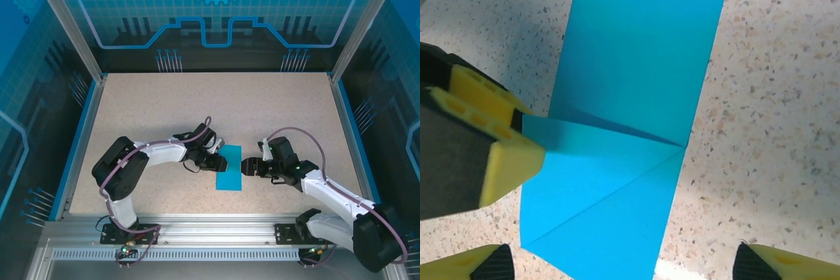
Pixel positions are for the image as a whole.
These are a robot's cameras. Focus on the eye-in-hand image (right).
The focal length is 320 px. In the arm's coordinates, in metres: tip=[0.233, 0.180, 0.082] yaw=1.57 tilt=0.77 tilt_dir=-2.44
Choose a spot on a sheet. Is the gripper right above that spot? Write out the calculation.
Sheet: pixel (643, 48)
Going straight down, the gripper lands at: (705, 225)
Offset right in the image: about -0.032 m
Offset up in the image: about 0.095 m
Image right, in the arm's axes = (cos(yaw), sin(yaw)) = (cos(1.57), sin(1.57)) = (0.001, 1.000)
Image up, in the arm's axes = (-sin(yaw), cos(yaw)) = (-1.000, 0.001)
Move = offset right * image right + offset up * image up = -0.032 * (0.001, 1.000) + 0.095 * (-1.000, 0.001) = (-0.095, -0.032) m
New position = tip + move = (0.233, 0.180) + (-0.095, -0.032) = (0.138, 0.148) m
Distance to move = sqrt((-0.095)^2 + (-0.032)^2) = 0.100 m
Lined up (within 0.02 m)? 0.100 >= 0.02, so no
